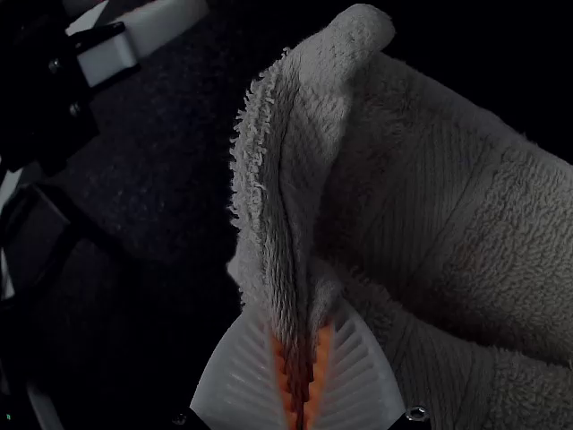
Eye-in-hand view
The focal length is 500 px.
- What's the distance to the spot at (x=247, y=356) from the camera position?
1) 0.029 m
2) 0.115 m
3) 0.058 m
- 2)
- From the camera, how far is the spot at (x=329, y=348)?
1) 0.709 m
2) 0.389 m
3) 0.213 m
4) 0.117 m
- 4)
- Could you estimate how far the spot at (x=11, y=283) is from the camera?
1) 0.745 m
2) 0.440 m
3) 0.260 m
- 2)
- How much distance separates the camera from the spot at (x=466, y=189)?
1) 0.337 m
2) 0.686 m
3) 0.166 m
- 3)
